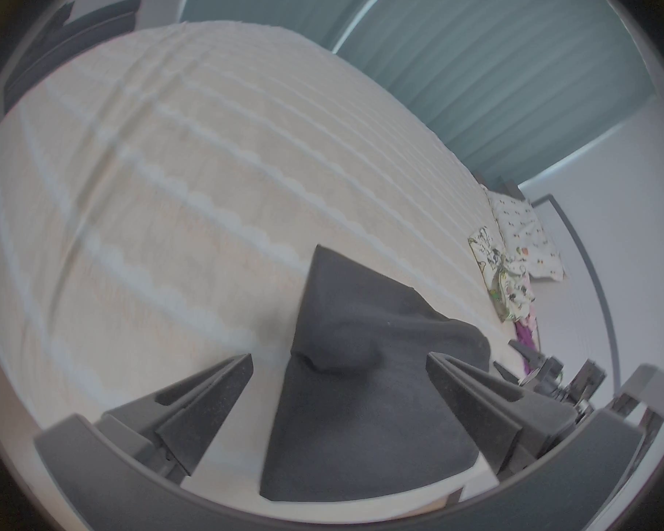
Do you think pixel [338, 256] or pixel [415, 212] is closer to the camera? pixel [338, 256]
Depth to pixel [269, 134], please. approx. 20.2 centimeters
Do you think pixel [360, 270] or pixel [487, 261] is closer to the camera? pixel [360, 270]
